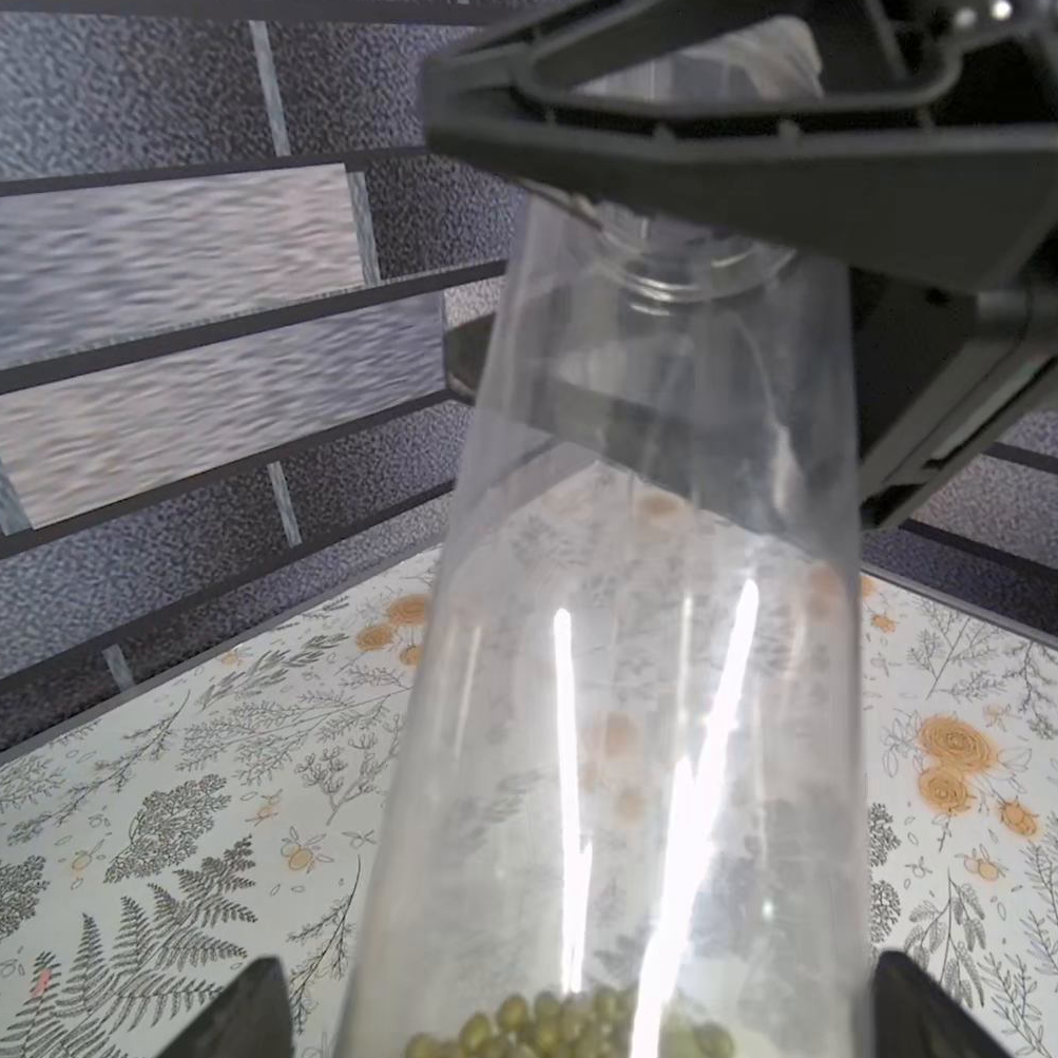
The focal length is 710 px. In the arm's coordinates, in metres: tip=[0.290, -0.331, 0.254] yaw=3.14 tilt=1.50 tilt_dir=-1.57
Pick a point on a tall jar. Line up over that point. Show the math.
Tall jar: pixel (604, 1047)
Spot straight below the gripper: (570, 982)
Gap right in the image ≈ 0.004 m
Gap up in the image ≈ -0.016 m
Image right, in the arm's axes = (cos(yaw), sin(yaw)) = (cos(3.14), sin(3.14)) = (-1.000, 0.002)
Image up, in the arm's axes = (-sin(yaw), cos(yaw)) = (-0.002, -1.000)
Move = gap right × image right + gap up × image up = 0.004 × (-1.000, 0.002) + (-0.016) × (-0.002, -1.000) = (-0.004, 0.016) m
New position = tip + move = (0.290, -0.331) + (-0.004, 0.016) = (0.286, -0.315) m
Distance to move = √((-0.004)² + 0.016²) = 0.016 m
Lined up to begin with (within 0.02 m)? 0.016 < 0.02, so yes
